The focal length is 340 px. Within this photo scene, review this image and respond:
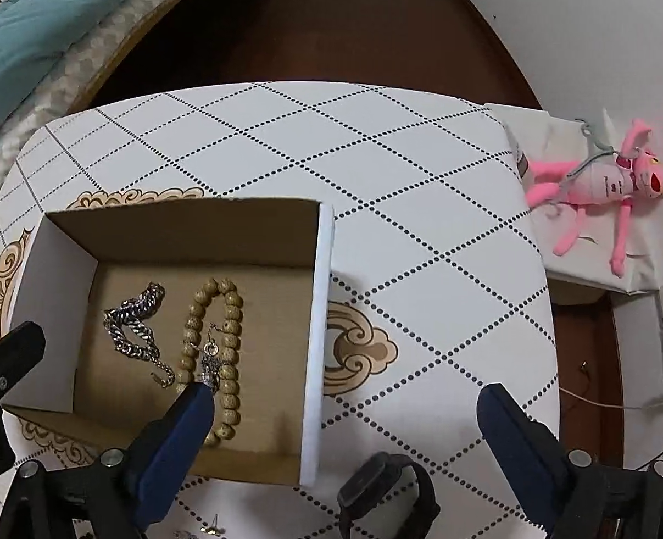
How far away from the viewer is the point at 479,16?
3.730 feet

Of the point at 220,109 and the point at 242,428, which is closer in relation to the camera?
the point at 242,428

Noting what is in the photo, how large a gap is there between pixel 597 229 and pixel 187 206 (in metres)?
0.714

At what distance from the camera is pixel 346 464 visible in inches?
6.49

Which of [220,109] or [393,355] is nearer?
[393,355]

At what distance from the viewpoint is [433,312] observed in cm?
20.0

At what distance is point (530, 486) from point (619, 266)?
0.635 m

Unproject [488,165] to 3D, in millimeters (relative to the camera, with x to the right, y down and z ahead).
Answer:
(128, -88, 250)

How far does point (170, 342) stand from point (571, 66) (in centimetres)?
107.5

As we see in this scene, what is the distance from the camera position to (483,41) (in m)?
1.134

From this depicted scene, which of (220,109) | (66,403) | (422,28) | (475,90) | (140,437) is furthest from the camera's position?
(422,28)

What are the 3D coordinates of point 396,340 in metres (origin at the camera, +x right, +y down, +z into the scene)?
(0.038, 0.041, 0.193)

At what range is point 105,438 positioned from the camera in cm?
13.4

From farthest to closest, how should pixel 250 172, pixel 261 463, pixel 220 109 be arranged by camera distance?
pixel 220 109
pixel 250 172
pixel 261 463

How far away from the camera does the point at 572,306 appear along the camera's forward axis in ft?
2.135

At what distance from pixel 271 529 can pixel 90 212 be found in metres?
0.203

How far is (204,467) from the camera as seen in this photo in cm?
11.8

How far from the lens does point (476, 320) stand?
198 mm

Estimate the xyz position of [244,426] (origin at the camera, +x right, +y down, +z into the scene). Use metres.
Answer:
(-0.049, 0.087, 0.171)

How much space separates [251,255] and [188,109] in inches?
7.31

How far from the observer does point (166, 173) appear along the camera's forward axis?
0.794 ft

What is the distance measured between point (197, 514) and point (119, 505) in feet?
0.461

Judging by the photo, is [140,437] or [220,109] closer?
[140,437]
